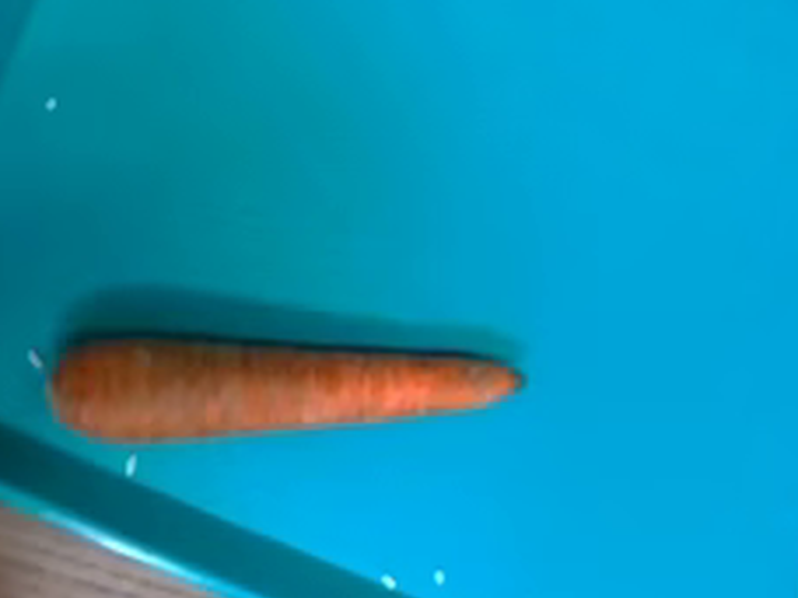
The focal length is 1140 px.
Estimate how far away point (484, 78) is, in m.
0.317
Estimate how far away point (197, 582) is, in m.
0.321
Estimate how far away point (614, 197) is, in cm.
32.3
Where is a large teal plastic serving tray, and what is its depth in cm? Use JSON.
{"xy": [607, 15], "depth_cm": 31.6}
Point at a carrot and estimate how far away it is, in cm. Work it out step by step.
Position in the image: (141, 389)
Opposite edges: (54, 389), (516, 389)
Size in pixels = 516 - 54 = 462 px
True size ~ 12.7 cm
Distance from the camera = focal length * true size / size in pixels = 1140 * 12.7 / 462 = 31.3 cm
